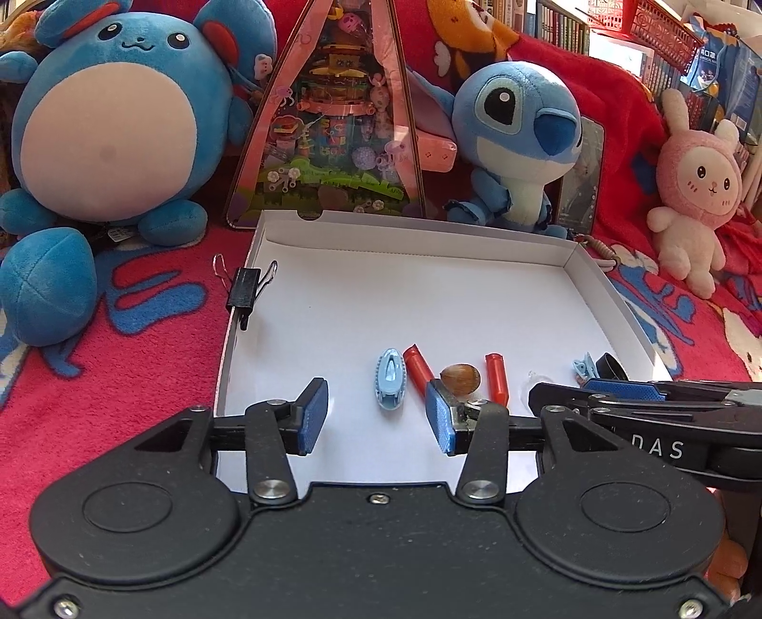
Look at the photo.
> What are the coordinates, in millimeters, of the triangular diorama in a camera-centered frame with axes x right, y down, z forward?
(-39, -136, 276)
